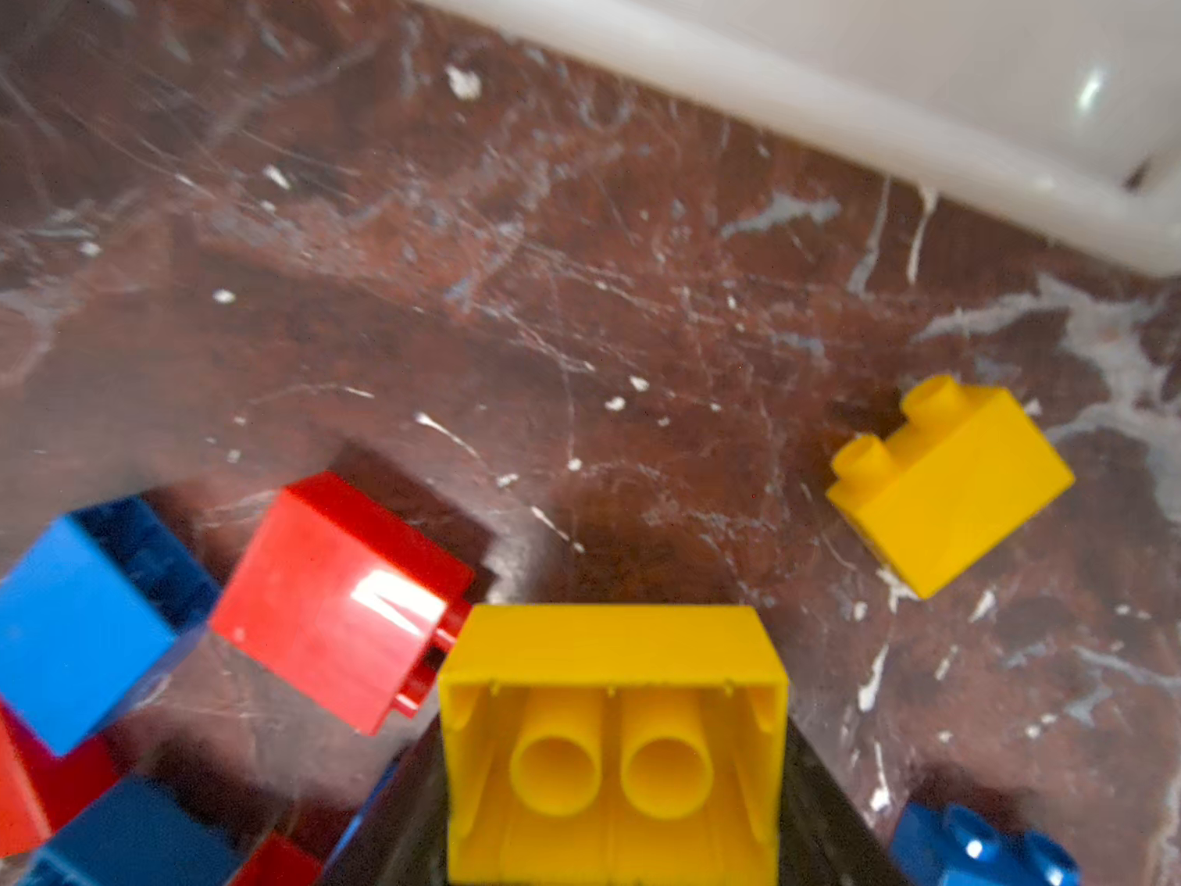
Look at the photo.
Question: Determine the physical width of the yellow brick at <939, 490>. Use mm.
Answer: 32 millimetres

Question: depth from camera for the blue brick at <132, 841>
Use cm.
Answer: 11.0 centimetres.

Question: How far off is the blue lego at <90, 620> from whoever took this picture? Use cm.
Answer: It's about 10.5 centimetres away.

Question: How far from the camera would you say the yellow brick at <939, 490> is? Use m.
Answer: I'd say 0.090 metres.

